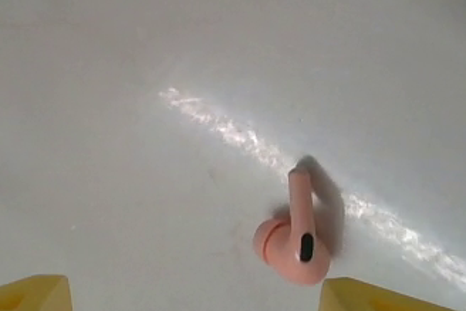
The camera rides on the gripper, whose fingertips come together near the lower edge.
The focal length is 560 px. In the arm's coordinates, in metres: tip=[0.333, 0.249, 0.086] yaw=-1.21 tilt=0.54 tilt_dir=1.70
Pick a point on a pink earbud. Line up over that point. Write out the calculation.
Pink earbud: at (290, 244)
Spot straight below the gripper: (326, 152)
Offset right in the image ≈ -0.003 m
Offset up in the image ≈ -0.022 m
Image right, in the arm's axes = (cos(yaw), sin(yaw)) = (cos(-1.21), sin(-1.21)) = (0.353, -0.936)
Image up, in the arm's axes = (-sin(yaw), cos(yaw)) = (0.936, 0.353)
Move = offset right × image right + offset up × image up = -0.003 × (0.353, -0.936) + (-0.022) × (0.936, 0.353) = (-0.022, -0.005) m
Goal = tip + move = (0.333, 0.249) + (-0.022, -0.005) = (0.311, 0.244) m
Distance to move = √((-0.022)² + (-0.005)²) = 0.023 m
Already lined up (within 0.02 m)? 0.023 ≥ 0.02, so no
